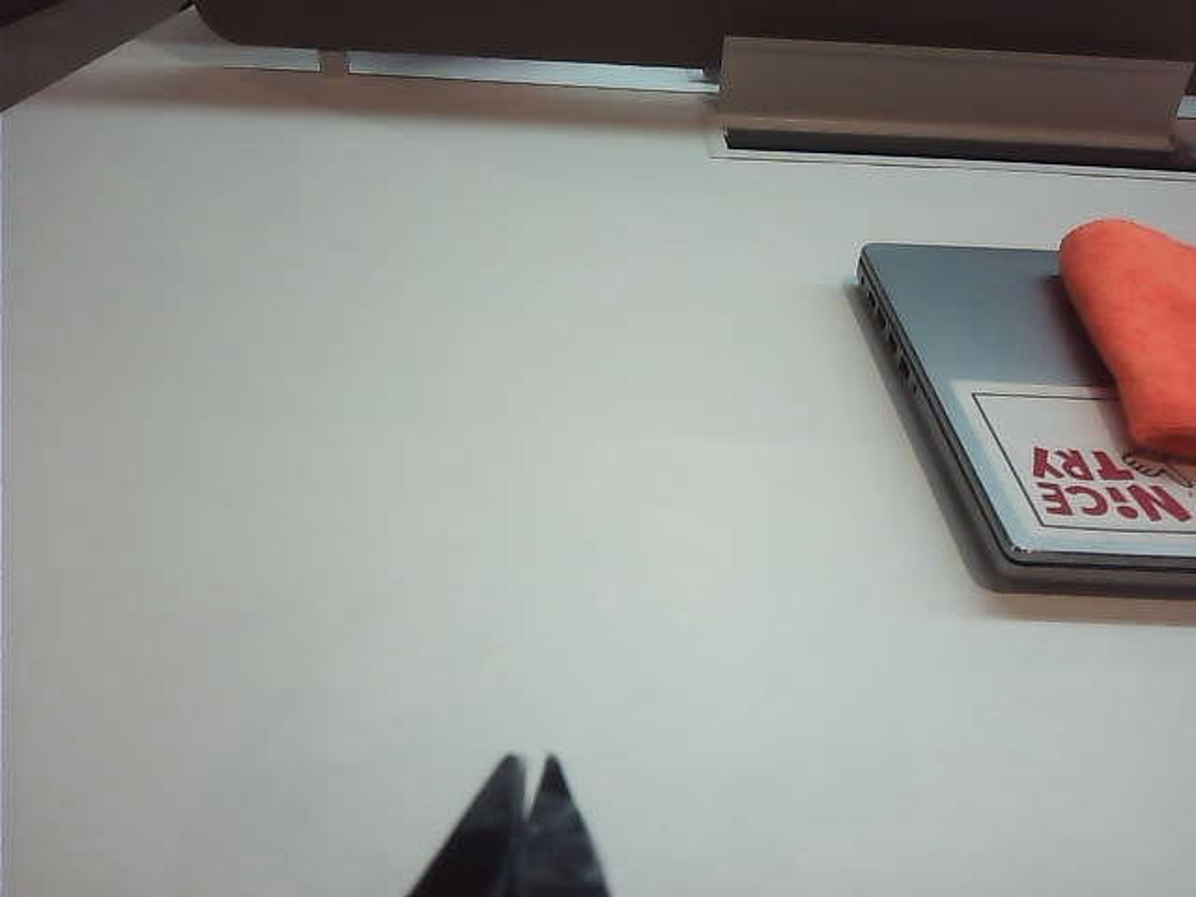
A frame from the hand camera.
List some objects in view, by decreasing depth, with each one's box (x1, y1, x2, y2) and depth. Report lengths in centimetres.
- orange cloth: [1060, 219, 1196, 458], 36.4 cm
- gray laptop: [860, 245, 1196, 598], 33.5 cm

